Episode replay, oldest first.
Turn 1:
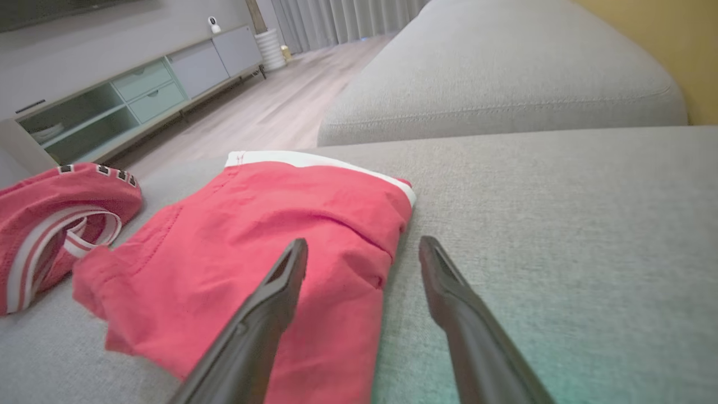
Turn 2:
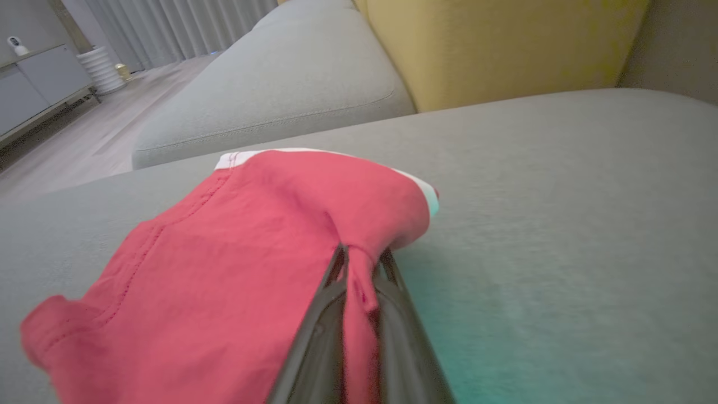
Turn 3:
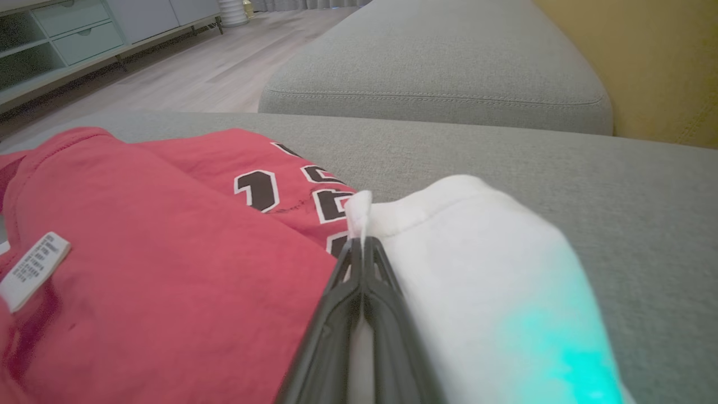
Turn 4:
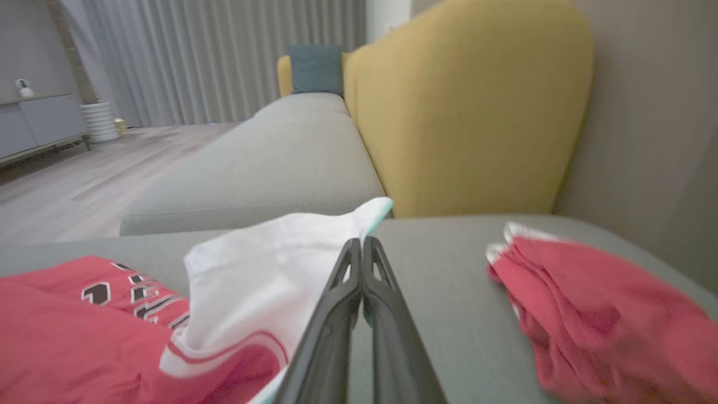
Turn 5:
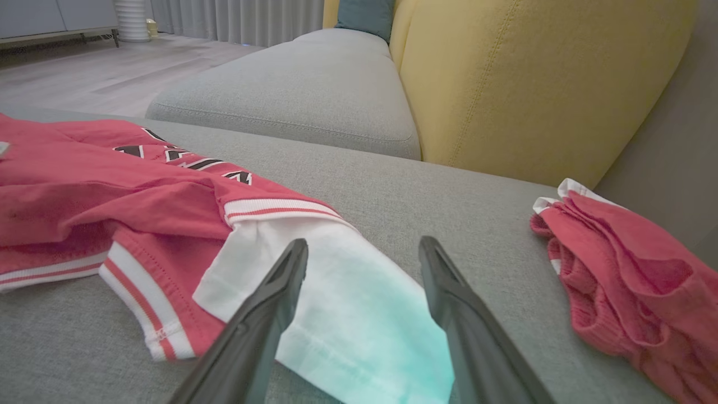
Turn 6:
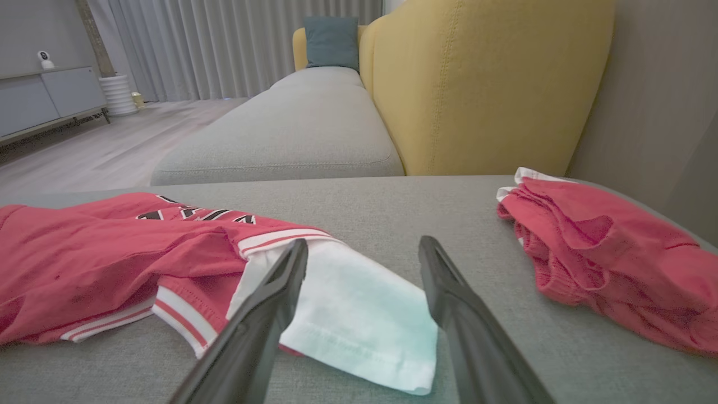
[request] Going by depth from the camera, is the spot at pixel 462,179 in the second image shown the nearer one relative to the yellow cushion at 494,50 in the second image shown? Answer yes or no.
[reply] yes
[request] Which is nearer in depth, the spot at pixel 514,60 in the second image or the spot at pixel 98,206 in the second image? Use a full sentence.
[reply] Comparing the spot at pixel 514,60 in the second image with the spot at pixel 98,206 in the second image, the nearer to the camera is the spot at pixel 98,206 in the second image.
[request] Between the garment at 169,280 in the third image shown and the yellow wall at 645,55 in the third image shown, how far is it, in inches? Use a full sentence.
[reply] The actual distance between the yellow wall at 645,55 in the third image shown and the garment at 169,280 in the third image shown is close to 22.3 in.
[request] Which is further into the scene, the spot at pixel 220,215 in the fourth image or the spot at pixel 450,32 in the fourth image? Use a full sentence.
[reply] From the camera's viewpoint, the farther of the spot at pixel 220,215 in the fourth image and the spot at pixel 450,32 in the fourth image is the spot at pixel 220,215 in the fourth image.
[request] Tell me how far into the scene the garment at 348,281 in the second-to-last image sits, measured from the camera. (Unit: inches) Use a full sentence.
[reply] The distance from the camera to the garment at 348,281 in the second-to-last image is 5.7 in.
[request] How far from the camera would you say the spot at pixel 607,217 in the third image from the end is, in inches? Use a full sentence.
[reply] The spot at pixel 607,217 in the third image from the end sits 17.8 in from the camera.
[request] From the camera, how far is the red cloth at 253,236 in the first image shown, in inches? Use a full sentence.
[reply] Along the camera's viewing axis, the red cloth at 253,236 in the first image shown is 5.6 in out.
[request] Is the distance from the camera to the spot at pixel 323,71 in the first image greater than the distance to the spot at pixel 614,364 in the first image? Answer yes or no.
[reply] yes
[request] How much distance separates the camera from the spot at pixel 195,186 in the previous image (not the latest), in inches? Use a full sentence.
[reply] From the lens, the spot at pixel 195,186 in the previous image (not the latest) is about 6.3 in away.
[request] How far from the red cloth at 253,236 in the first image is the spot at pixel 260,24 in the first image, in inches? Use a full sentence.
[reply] The vector from the spot at pixel 260,24 in the first image to the red cloth at 253,236 in the first image has a length of 148.5 in.
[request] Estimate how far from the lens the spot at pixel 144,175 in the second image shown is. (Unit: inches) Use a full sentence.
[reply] The spot at pixel 144,175 in the second image shown is at a depth of 12.6 in.
